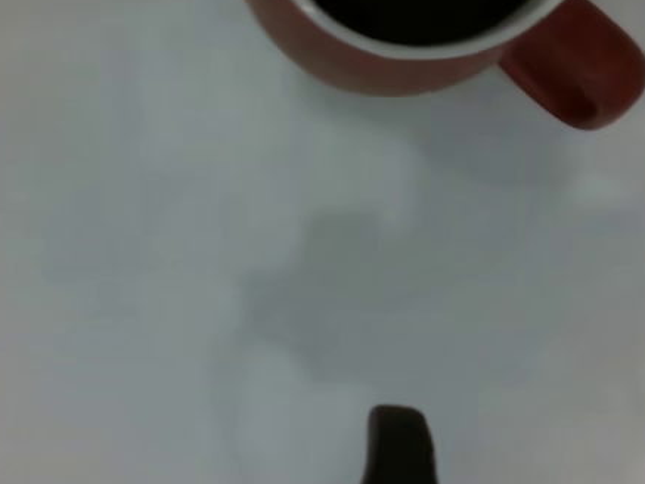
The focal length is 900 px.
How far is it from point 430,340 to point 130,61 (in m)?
0.141

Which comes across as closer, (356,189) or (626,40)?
(626,40)

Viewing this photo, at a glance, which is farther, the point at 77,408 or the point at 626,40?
the point at 77,408

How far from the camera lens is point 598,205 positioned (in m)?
0.315

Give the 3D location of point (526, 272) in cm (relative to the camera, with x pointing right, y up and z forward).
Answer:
(7.0, -1.0, 31.6)

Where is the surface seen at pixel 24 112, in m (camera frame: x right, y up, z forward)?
(-0.100, 0.043, 0.297)

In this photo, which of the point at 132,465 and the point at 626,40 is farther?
the point at 132,465

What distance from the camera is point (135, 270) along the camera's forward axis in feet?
1.005

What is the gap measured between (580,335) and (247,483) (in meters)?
0.128

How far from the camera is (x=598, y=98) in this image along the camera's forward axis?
0.248 meters

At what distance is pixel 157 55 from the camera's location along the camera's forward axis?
11.72 inches

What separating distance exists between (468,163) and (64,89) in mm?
139

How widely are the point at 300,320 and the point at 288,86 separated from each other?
8.1 centimetres

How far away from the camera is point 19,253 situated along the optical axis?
303 mm

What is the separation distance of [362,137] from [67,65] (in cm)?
10.2

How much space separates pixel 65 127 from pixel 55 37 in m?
0.030

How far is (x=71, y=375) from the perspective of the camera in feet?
1.016

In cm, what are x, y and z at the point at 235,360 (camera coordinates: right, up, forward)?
(-3.0, -4.2, 31.3)

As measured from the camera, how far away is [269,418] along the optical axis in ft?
1.039

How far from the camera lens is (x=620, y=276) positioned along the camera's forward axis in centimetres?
31.8

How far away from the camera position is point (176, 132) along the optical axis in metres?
0.301
